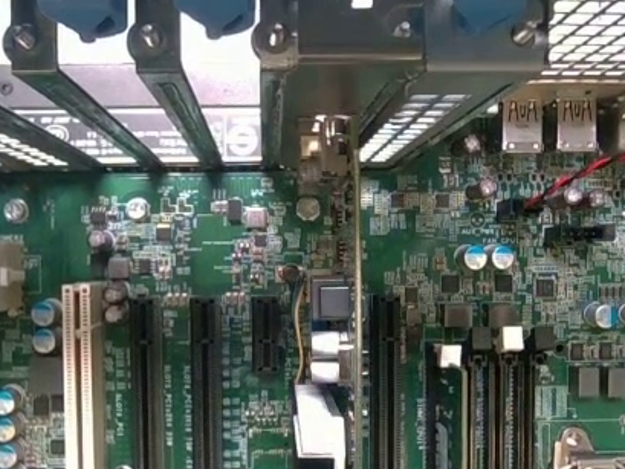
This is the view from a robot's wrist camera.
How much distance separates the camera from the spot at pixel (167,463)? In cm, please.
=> 20.1 cm
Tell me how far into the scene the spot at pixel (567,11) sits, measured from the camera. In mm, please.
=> 132 mm
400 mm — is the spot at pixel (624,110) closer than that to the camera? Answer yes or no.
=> Yes
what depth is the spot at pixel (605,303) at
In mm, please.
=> 216 mm
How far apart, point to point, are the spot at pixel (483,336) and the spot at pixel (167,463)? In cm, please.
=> 11.5 cm
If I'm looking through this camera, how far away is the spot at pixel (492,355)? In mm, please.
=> 202 mm
